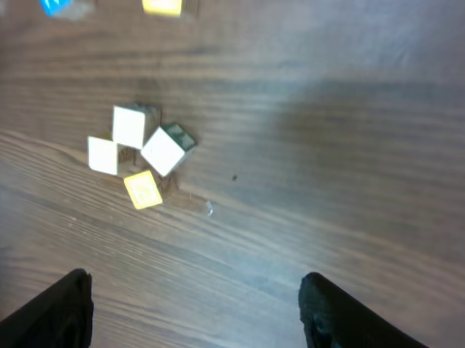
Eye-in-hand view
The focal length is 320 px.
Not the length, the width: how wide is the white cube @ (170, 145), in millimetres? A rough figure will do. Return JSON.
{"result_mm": 40}
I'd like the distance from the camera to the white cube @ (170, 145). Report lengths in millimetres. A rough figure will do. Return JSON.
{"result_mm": 251}
